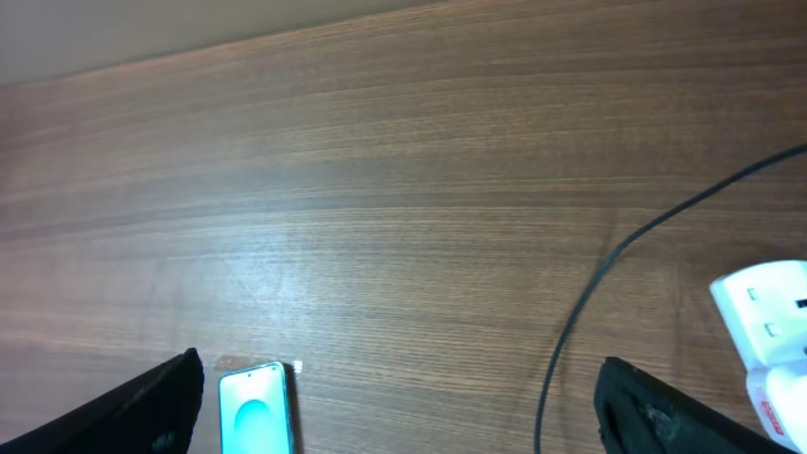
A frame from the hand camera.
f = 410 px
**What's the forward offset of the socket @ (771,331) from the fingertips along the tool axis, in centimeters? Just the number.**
13

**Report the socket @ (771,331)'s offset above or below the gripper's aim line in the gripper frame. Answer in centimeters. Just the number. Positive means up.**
-9

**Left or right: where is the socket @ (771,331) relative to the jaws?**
right

